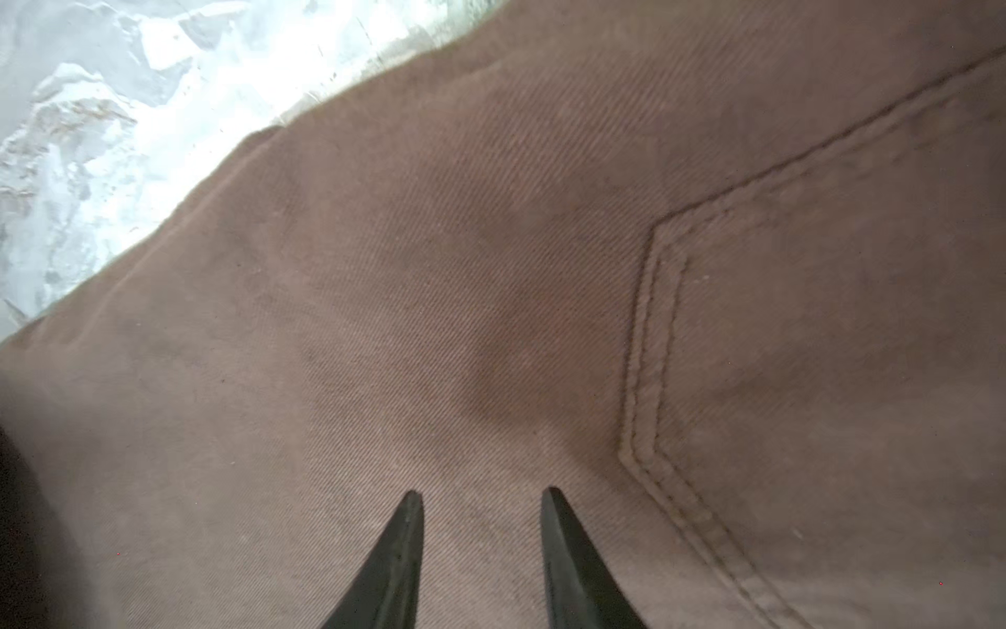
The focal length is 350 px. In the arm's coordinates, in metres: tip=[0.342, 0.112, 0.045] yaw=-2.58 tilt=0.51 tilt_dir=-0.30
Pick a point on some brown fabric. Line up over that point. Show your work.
Brown fabric: pixel (620, 258)
Where the gripper would land: (497, 469)
Error right in the picture ≈ 0.034 m
Error up in the picture ≈ 0.063 m
Picture right, in the arm's axes = (cos(yaw), sin(yaw)) = (cos(-2.58), sin(-2.58)) = (-0.846, -0.533)
Picture up, in the arm's axes = (-sin(yaw), cos(yaw)) = (0.533, -0.846)
Move = error right × picture right + error up × picture up = 0.034 × (-0.846, -0.533) + 0.063 × (0.533, -0.846) = (0.005, -0.071) m
Goal = tip + move = (0.342, 0.112) + (0.005, -0.071) = (0.347, 0.041) m
Distance to move = √(0.005² + (-0.071)²) = 0.071 m
Lined up before the move (within 0.02 m)? 0.071 ≥ 0.02, so no
